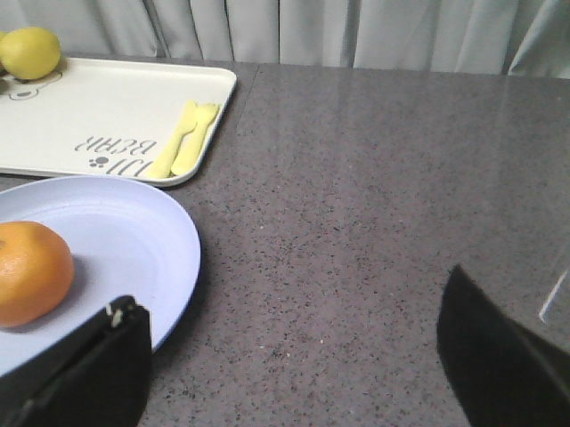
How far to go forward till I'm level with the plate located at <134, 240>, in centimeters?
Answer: About 24.4 cm.
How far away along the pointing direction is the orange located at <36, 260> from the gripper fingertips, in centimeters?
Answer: Looks like 16.6 cm.
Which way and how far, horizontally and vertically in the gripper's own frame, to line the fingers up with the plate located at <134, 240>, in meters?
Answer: It's 0.132 m left and 0.092 m down.
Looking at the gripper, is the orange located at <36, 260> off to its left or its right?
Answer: I'm going with left.
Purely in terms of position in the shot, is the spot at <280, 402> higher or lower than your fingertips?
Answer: The spot at <280, 402> is lower in the shot.
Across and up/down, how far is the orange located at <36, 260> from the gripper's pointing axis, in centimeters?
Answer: It's 16.9 cm left and 6.9 cm down.
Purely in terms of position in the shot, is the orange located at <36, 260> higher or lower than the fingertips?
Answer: The orange located at <36, 260> is higher in the shot.
